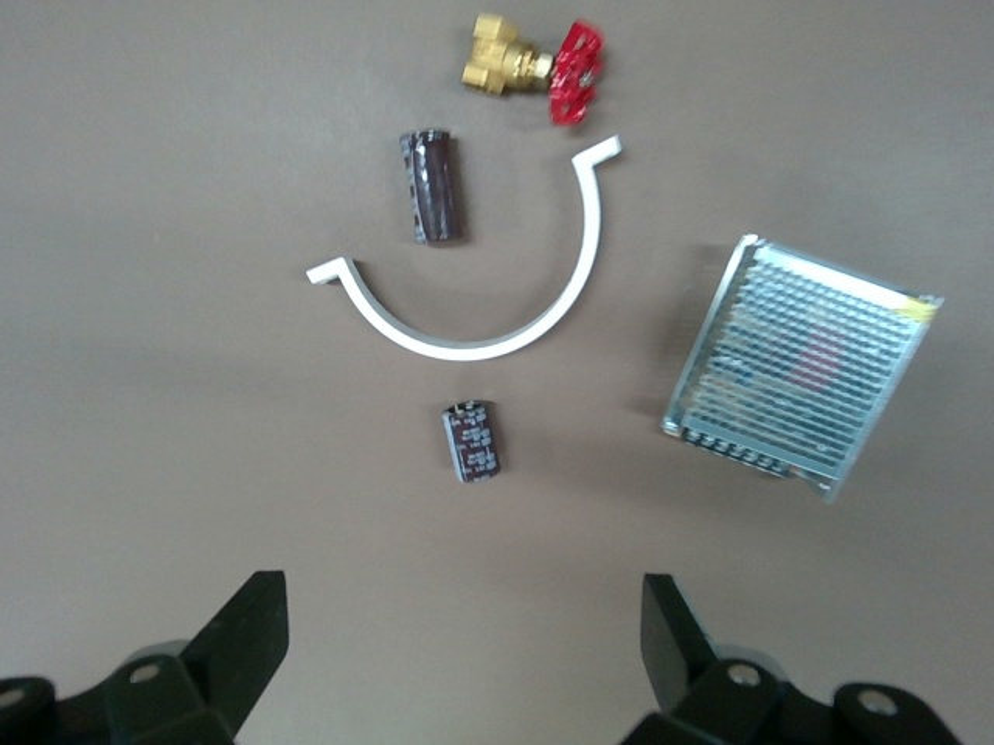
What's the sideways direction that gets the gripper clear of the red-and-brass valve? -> left
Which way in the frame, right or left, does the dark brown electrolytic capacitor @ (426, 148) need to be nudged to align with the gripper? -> right
